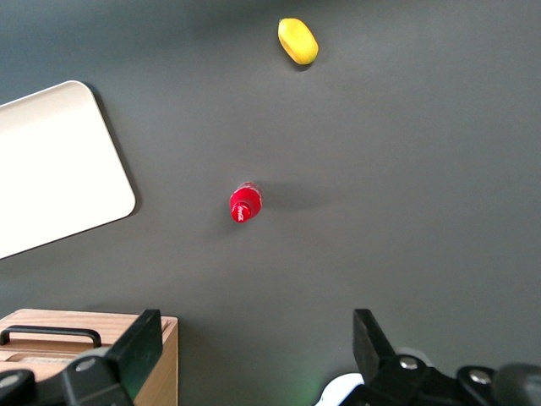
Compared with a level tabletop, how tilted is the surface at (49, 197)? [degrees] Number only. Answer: 0
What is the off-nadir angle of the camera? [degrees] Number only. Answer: 10
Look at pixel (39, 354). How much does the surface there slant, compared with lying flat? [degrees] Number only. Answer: 78
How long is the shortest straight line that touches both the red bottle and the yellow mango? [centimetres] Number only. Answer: 22.7
